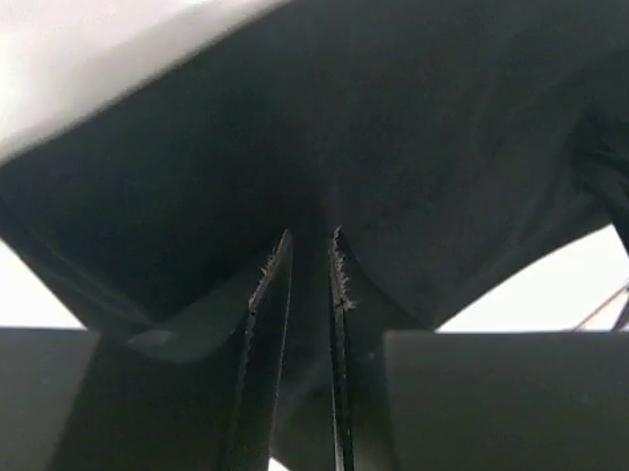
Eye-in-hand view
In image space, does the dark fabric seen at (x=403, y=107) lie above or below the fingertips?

Above

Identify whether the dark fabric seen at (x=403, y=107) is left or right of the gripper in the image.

Right

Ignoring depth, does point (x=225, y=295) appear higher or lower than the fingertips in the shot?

Lower

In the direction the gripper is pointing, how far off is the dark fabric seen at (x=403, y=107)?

About 0.039 m

